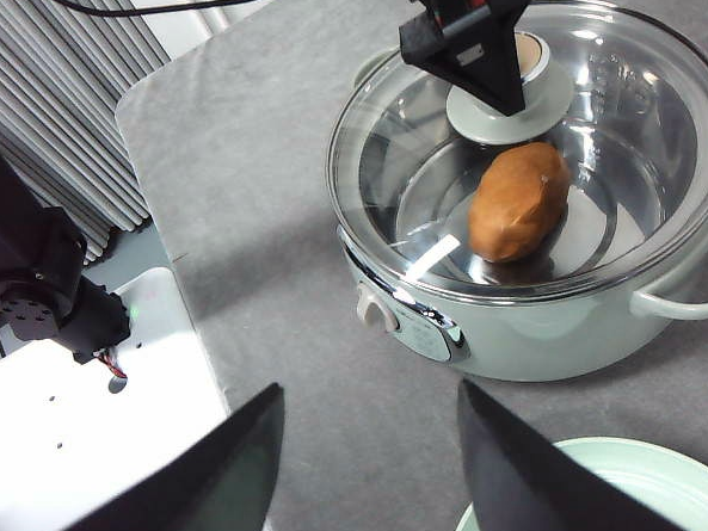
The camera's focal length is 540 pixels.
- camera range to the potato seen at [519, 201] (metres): 0.350
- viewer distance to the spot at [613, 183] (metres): 0.396
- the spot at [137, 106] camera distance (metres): 0.722
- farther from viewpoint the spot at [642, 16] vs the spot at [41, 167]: spot at [41, 167]
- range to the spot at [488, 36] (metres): 0.266
